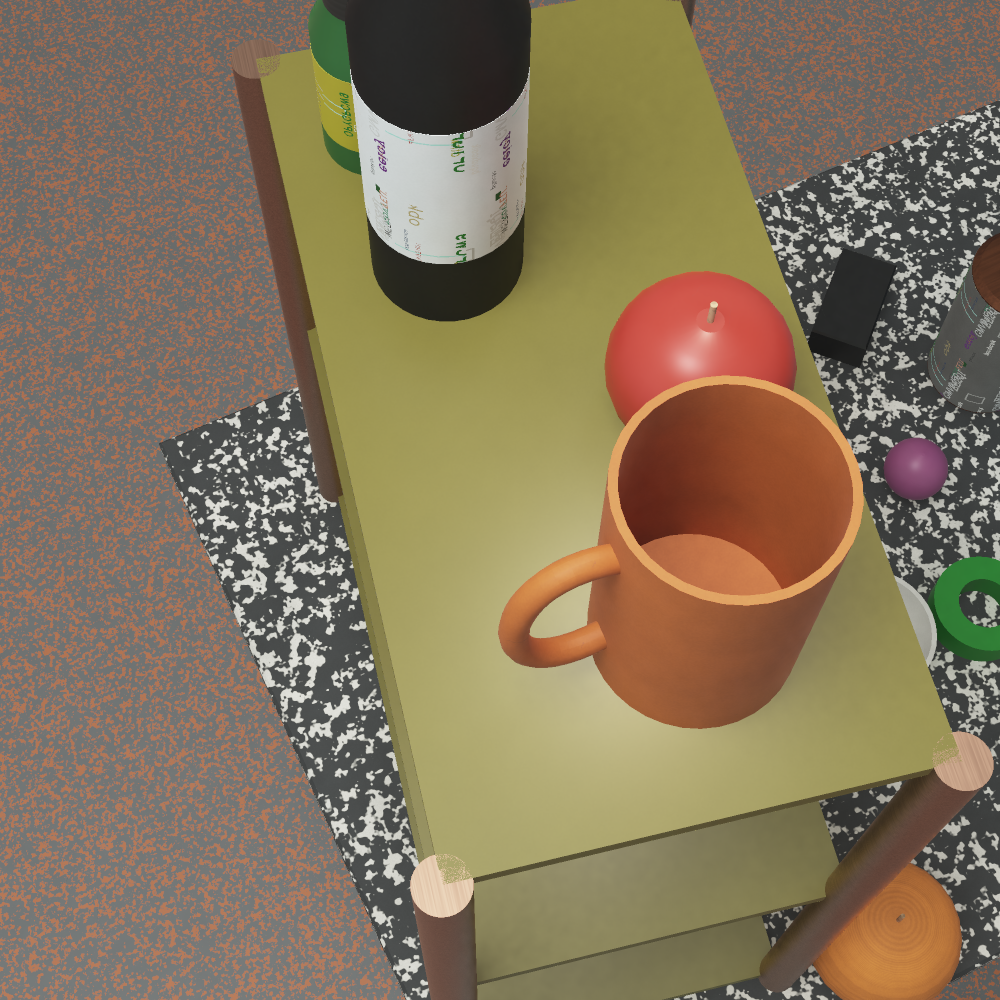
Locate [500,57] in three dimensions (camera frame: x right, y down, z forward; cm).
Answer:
(0.0, -13.9, 52.5)

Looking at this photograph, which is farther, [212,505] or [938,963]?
[212,505]

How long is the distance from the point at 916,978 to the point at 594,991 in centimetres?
17.6

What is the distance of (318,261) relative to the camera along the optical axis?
660 millimetres

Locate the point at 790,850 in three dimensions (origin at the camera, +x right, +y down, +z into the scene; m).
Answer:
(0.133, 0.160, 0.764)

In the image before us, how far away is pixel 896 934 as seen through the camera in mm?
879

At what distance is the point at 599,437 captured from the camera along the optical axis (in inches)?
24.69

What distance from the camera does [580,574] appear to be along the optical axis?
497mm

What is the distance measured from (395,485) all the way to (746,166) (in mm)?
1709

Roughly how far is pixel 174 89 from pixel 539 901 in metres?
1.756

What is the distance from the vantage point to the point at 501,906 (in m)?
0.752

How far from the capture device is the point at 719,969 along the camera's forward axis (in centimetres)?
93.8

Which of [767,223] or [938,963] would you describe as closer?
[938,963]

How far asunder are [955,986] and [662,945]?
950mm

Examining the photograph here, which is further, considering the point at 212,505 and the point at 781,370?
the point at 212,505

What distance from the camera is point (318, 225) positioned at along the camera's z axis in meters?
0.668

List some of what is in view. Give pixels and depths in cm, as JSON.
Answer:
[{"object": "ball", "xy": [915, 468], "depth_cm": 104.2}]

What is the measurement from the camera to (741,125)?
2.257m
